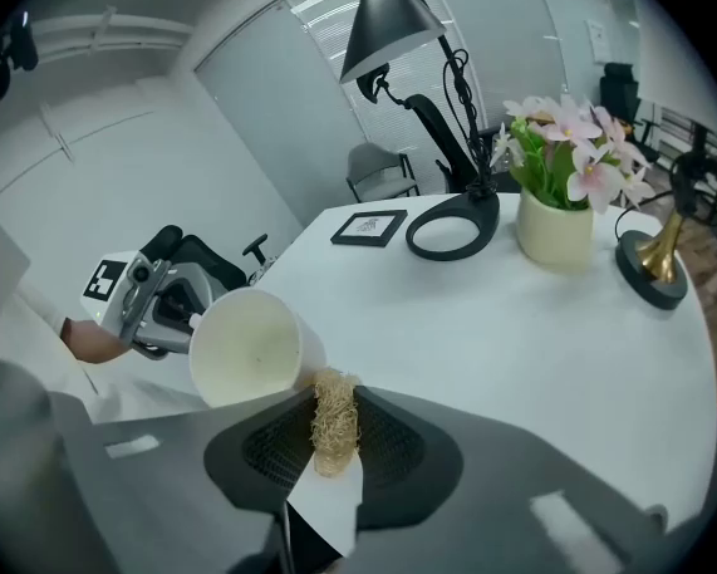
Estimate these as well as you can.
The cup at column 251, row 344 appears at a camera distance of 12.5cm.
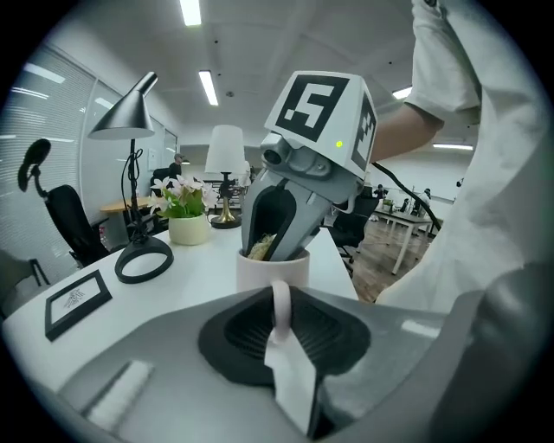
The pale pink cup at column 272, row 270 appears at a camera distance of 11.9cm.
